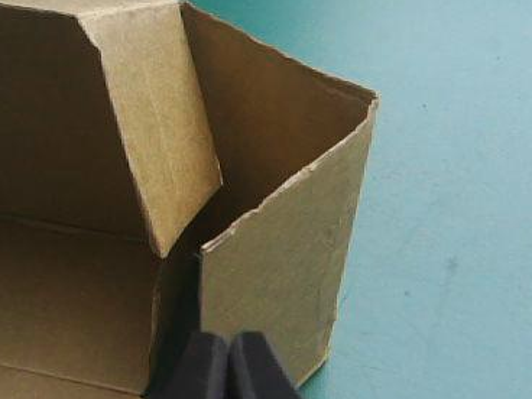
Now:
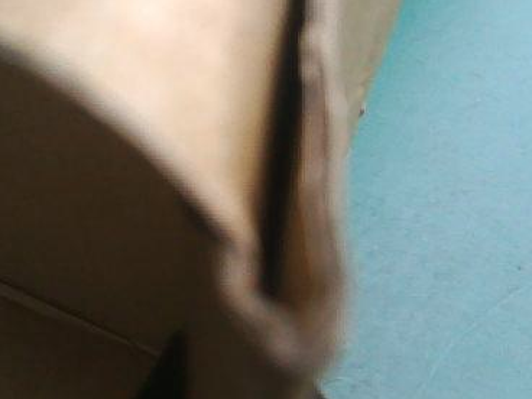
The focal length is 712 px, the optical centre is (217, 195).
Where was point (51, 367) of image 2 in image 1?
[68, 250]
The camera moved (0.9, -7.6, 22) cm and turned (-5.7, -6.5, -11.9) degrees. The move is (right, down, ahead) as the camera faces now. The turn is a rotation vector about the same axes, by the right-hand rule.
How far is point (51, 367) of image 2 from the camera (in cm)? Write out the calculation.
Match in image 1: (68, 250)
Lens distortion: small
Without the rotation = (68, 250) rotated by (5.7, 6.5, 11.9) degrees = (150, 156)
Disparity in y = 156 - 367 = -211 px
Pixels from centre = 156 - 195 = -39 px
Depth = (focal length * move down - pixels from centre * move ahead) / disparity = (712 * (-7.6) - (-39) * 22) / (-211) = (-5411.2 - (-858)) / (-211) = -4553.2 / (-211) = 21.6 cm
